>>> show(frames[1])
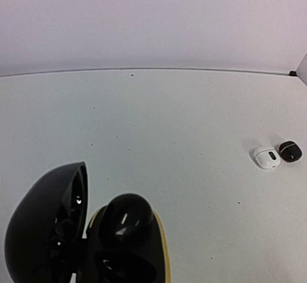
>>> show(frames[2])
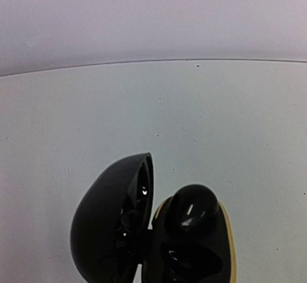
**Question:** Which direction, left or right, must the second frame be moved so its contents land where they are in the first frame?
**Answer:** Left.

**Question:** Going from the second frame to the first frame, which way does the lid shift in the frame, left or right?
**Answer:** Left.

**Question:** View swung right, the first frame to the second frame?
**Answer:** No.

